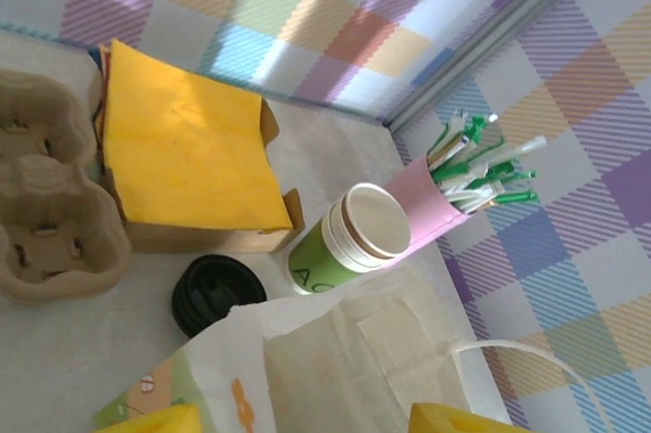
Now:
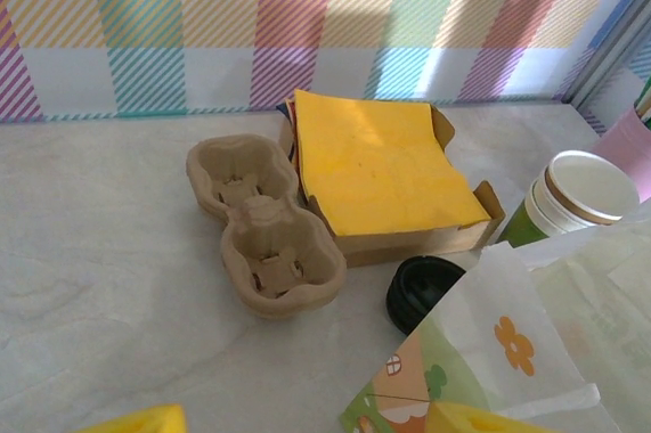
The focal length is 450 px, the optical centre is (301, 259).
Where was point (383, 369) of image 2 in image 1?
[137, 385]
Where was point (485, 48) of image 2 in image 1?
[326, 55]
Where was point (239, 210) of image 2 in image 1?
[11, 168]
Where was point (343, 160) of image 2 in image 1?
[157, 134]
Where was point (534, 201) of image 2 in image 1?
[329, 222]
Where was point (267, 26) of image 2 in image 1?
out of view
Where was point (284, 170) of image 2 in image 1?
[80, 131]
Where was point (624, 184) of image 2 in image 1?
[402, 224]
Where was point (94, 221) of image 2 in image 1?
out of view
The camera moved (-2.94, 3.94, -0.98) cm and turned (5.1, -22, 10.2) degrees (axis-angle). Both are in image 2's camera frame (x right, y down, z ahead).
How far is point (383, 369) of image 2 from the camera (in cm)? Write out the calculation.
In image 1: (137, 385)
Lens distortion: small
Without the rotation = (137, 385) rotated by (-5.1, 22, -10.2) degrees = (341, 433)
Shift in y = 433 - 369 = 64 px
Pixels from centre = 433 - 259 = 174 px
Depth = (focal length * move down - pixels from centre * move ahead) / shift = (450 * 3.94 - 174 * (-0.98)) / 64 = (1773 - (-170.52)) / 64 = 1943.52 / 64 = 30.4 cm
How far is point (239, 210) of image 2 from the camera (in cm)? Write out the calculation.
In image 1: (11, 168)
Lens distortion: small
Without the rotation = (11, 168) rotated by (-5.1, 22, -10.2) degrees = (210, 250)
Shift in y = 250 - 210 = 40 px
Pixels from centre = 250 - 259 = -9 px
Depth = (focal length * move down - pixels from centre * move ahead) / shift = (450 * 3.94 - (-9) * (-0.98)) / 40 = (1773 - 8.82) / 40 = 1764.18 / 40 = 44.1 cm
